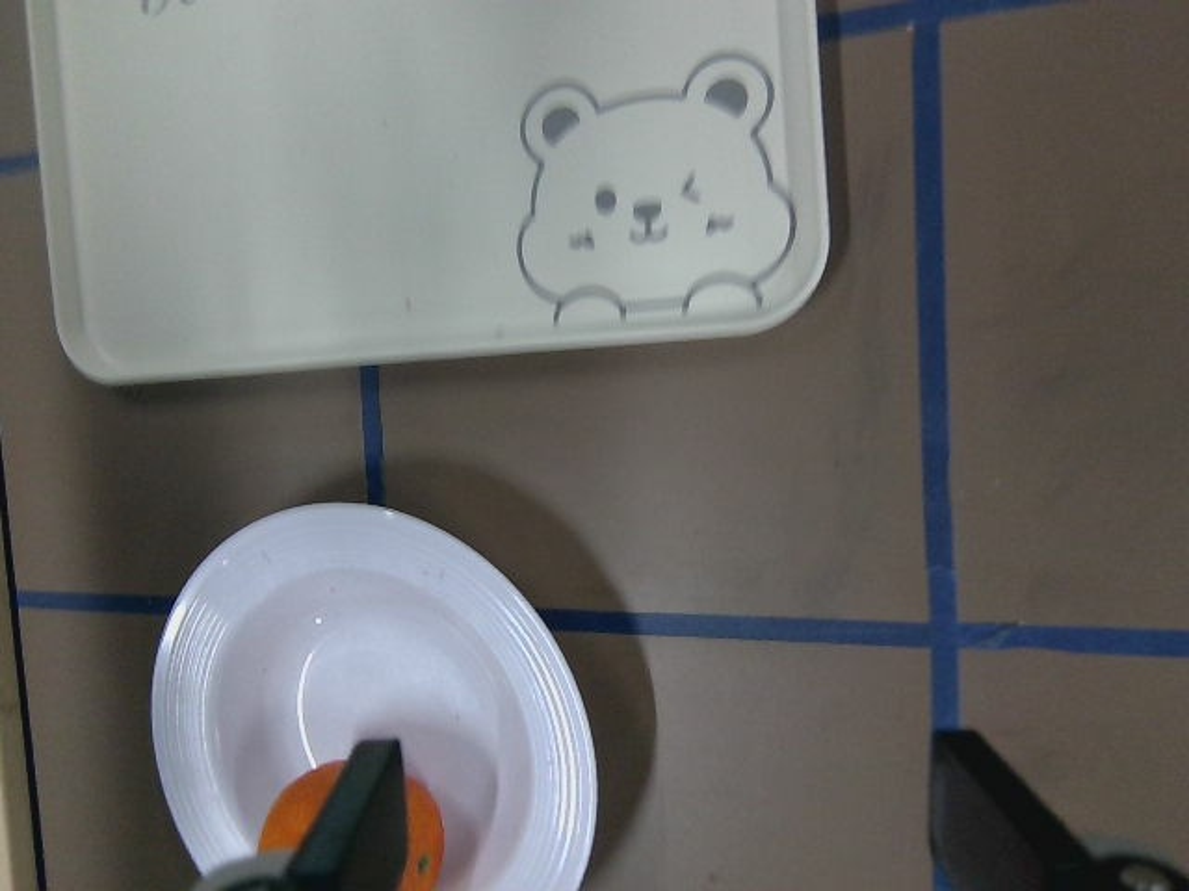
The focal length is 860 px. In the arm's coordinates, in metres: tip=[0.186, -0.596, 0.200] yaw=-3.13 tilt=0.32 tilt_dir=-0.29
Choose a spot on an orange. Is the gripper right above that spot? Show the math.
Orange: pixel (300, 802)
Going straight down, the gripper lands at: (781, 576)
Gap right in the image ≈ -0.196 m
Gap up in the image ≈ -0.094 m
Image right, in the arm's axes = (cos(yaw), sin(yaw)) = (cos(-3.13), sin(-3.13)) = (-1.000, -0.012)
Image up, in the arm's axes = (-sin(yaw), cos(yaw)) = (0.012, -1.000)
Move = gap right × image right + gap up × image up = -0.196 × (-1.000, -0.012) + (-0.094) × (0.012, -1.000) = (0.195, 0.096) m
Goal = tip + move = (0.186, -0.596) + (0.195, 0.096) = (0.381, -0.500) m
Length of the move = √(0.195² + 0.096²) = 0.217 m
Lined up (within 0.02 m)? 0.217 ≥ 0.02, so no
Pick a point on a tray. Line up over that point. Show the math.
Tray: pixel (290, 184)
Going straight down, the gripper lands at: (781, 576)
Gap right in the image ≈ -0.220 m
Gap up in the image ≈ 0.179 m
Image right, in the arm's axes = (cos(yaw), sin(yaw)) = (cos(-3.13), sin(-3.13)) = (-1.000, -0.012)
Image up, in the arm's axes = (-sin(yaw), cos(yaw)) = (0.012, -1.000)
Move = gap right × image right + gap up × image up = -0.220 × (-1.000, -0.012) + 0.179 × (0.012, -1.000) = (0.222, -0.176) m
Goal = tip + move = (0.186, -0.596) + (0.222, -0.176) = (0.408, -0.772) m
Length of the move = √(0.222² + (-0.176)²) = 0.283 m
Lined up to begin with (within 0.02 m)? 0.283 ≥ 0.02, so no
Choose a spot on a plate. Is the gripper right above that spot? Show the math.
Plate: pixel (337, 626)
Going straight down, the gripper lands at: (781, 576)
Gap right in the image ≈ -0.203 m
Gap up in the image ≈ -0.029 m
Image right, in the arm's axes = (cos(yaw), sin(yaw)) = (cos(-3.13), sin(-3.13)) = (-1.000, -0.012)
Image up, in the arm's axes = (-sin(yaw), cos(yaw)) = (0.012, -1.000)
Move = gap right × image right + gap up × image up = -0.203 × (-1.000, -0.012) + (-0.029) × (0.012, -1.000) = (0.203, 0.031) m
Goal = tip + move = (0.186, -0.596) + (0.203, 0.031) = (0.389, -0.565) m
Length of the move = √(0.203² + 0.031²) = 0.205 m
Lined up (within 0.02 m)? 0.205 ≥ 0.02, so no
